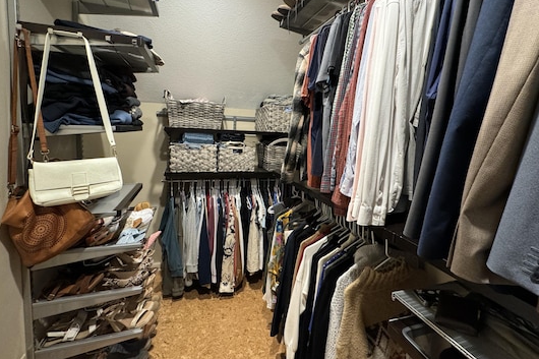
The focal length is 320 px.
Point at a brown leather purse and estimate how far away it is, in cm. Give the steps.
Location: (19, 208)
Endpoints: (15, 36), (46, 259)
Size in pixels = sqrt((46 - 15)^2 + (259 - 36)^2) = 225 px
Physical size ≈ 71.0 cm
Depth = focal length * physical size / size in pixels = 320 * 71.0 / 225 = 101.0 cm
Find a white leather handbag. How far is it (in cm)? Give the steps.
Location: (72, 171)
Endpoints: (70, 33), (74, 201)
Size in pixels = sqrt((74 - 70)^2 + (201 - 33)^2) = 168 px
Physical size ≈ 52.4 cm
Depth = focal length * physical size / size in pixels = 320 * 52.4 / 168 = 99.8 cm
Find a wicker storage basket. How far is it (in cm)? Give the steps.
Location: (193, 113)
Endpoints: (166, 107), (223, 117)
Size in pixels = sqrt((223 - 166)^2 + (117 - 107)^2) = 58 px
Physical size ≈ 33.6 cm
Depth = focal length * physical size / size in pixels = 320 * 33.6 / 58 = 185.4 cm
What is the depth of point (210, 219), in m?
1.88
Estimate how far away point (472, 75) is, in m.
0.57
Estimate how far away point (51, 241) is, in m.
1.00
